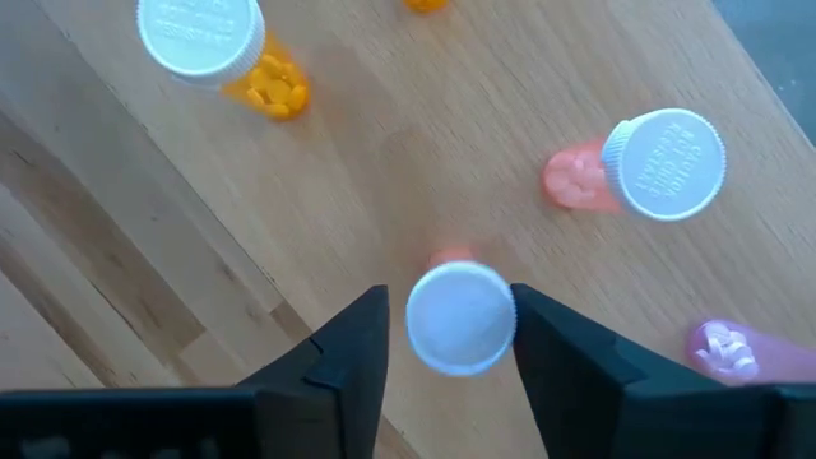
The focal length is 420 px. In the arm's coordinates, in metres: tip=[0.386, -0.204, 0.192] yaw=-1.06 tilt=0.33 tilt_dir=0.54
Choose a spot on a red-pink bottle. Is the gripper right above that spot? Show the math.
Red-pink bottle: pixel (459, 316)
Where the gripper would land: (456, 299)
Gap right in the picture ≈ 0.000 m
Gap up in the picture ≈ -0.001 m
Picture right, in the arm's axes = (cos(yaw), sin(yaw)) = (cos(-1.06), sin(-1.06)) = (0.489, -0.872)
Picture up, in the arm's axes = (-sin(yaw), cos(yaw)) = (0.872, 0.489)
Move = gap right · picture right + gap up · picture up = 0.000 · (0.489, -0.872) + (-0.001) · (0.872, 0.489) = (-0.001, 0.000) m
New position = tip + move = (0.386, -0.204) + (-0.001, 0.000) = (0.385, -0.204) m
Distance to move = √((-0.001)² + 0.000²) = 0.001 m
Lined up (within 0.02 m)? 0.001 < 0.02, so yes
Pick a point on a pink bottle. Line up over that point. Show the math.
Pink bottle: pixel (733, 347)
Where the gripper would land: (456, 299)
Gap right in the picture ≈ 0.108 m
Gap up in the picture ≈ -0.026 m
Picture right, in the arm's axes = (cos(yaw), sin(yaw)) = (cos(-1.06), sin(-1.06)) = (0.489, -0.872)
Picture up, in the arm's axes = (-sin(yaw), cos(yaw)) = (0.872, 0.489)
Move = gap right · picture right + gap up · picture up = 0.108 · (0.489, -0.872) + (-0.026) · (0.872, 0.489) = (0.030, -0.107) m
New position = tip + move = (0.386, -0.204) + (0.030, -0.107) = (0.416, -0.311) m
Distance to move = √(0.030² + (-0.107)²) = 0.111 m
Lined up already (within 0.02 m)? 0.111 ≥ 0.02, so no
